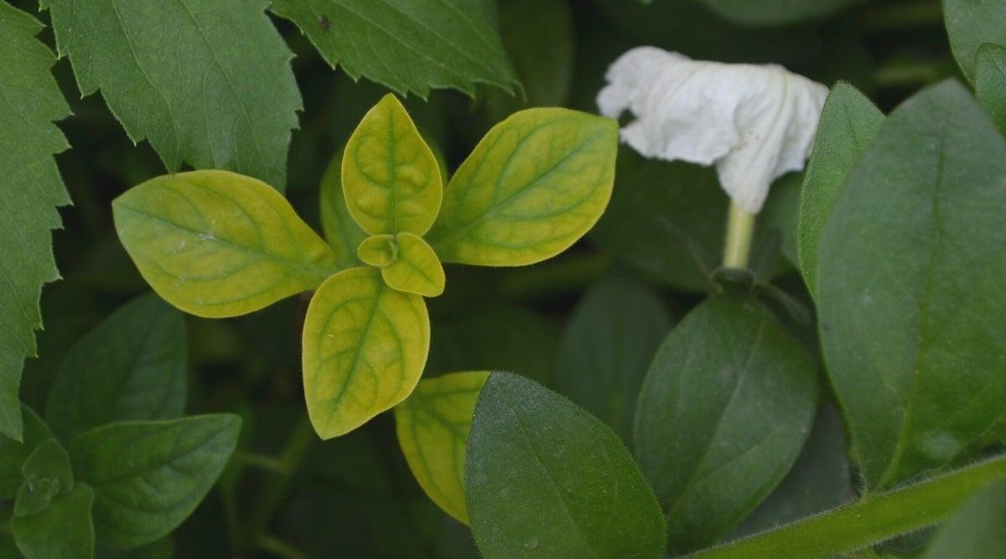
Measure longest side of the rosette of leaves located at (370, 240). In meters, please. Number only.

0.068

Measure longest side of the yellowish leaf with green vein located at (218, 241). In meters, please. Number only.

0.033

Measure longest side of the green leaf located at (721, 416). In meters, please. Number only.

0.041

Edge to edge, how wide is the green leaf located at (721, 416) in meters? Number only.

0.027

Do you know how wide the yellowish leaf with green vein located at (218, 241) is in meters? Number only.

0.021

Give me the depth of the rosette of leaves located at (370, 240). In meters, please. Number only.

0.242

